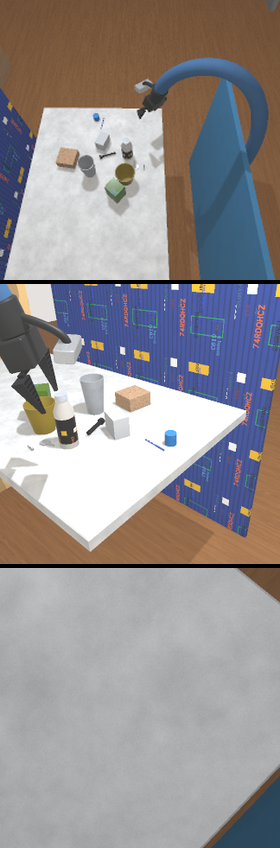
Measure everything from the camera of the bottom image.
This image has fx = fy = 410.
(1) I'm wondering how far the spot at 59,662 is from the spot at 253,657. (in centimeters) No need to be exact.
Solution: 12 cm
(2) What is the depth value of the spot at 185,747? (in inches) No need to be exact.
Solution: 11 in
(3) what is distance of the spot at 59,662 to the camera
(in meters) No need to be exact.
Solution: 0.28 m
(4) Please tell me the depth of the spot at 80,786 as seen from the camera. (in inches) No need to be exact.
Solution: 11 in
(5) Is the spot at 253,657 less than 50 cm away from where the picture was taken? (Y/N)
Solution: Y
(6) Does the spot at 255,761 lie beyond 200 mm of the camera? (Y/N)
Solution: Y
